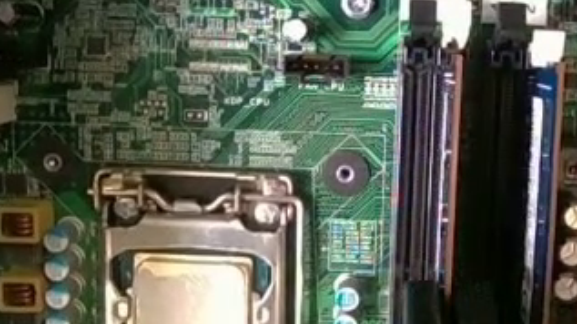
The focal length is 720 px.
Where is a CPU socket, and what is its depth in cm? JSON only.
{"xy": [204, 246], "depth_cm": 18.3}
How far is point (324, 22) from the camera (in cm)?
18.1
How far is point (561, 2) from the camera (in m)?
0.181
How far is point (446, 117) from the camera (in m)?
0.163
